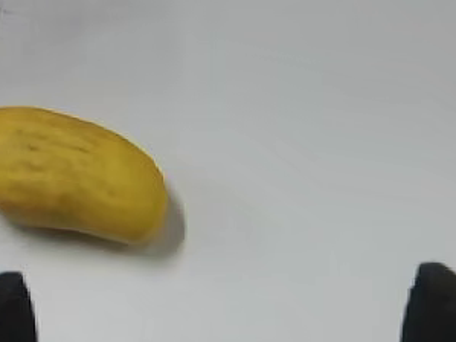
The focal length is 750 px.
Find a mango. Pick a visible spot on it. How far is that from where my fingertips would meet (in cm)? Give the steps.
Where the fingertips would meet: at (221, 332), depth ≈ 12.1 cm
Mango: at (54, 171), depth ≈ 36.3 cm
Ahead = object depth - fingertip depth = 36.3 - 12.1 = 24.2 cm
Right of the fingertips ≈ -8.4 cm
Down from the fingertips ≈ -2.7 cm
Total distance = √(ahead² + right² + down²) = √(24.2² + (-8.4)² + (-2.7)²) = 25.8 cm
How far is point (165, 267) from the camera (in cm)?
39.2
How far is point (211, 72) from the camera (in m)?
0.456
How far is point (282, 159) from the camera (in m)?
0.424
